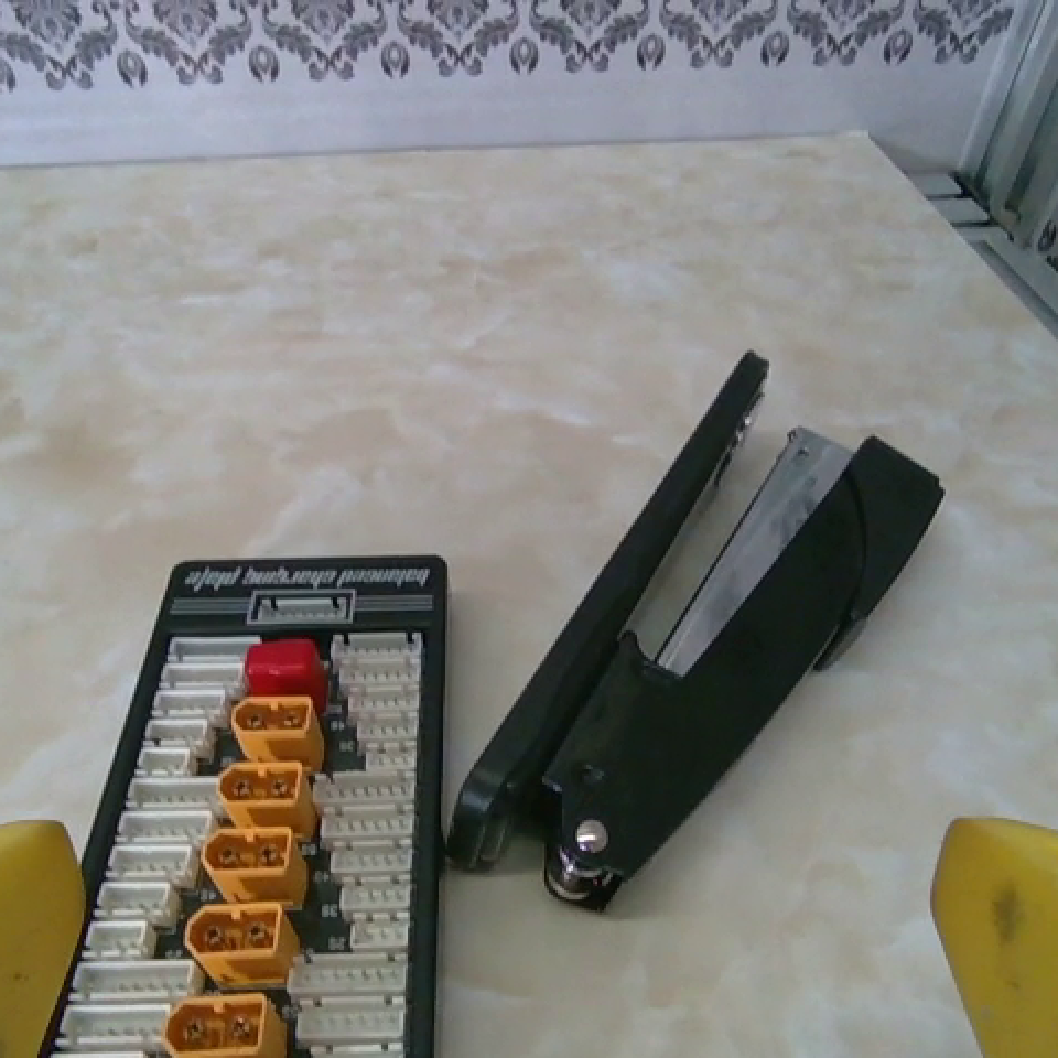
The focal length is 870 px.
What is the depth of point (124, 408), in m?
0.284
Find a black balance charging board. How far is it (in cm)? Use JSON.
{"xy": [287, 838], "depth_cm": 15.4}
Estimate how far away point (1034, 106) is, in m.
0.418
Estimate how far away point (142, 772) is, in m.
0.173
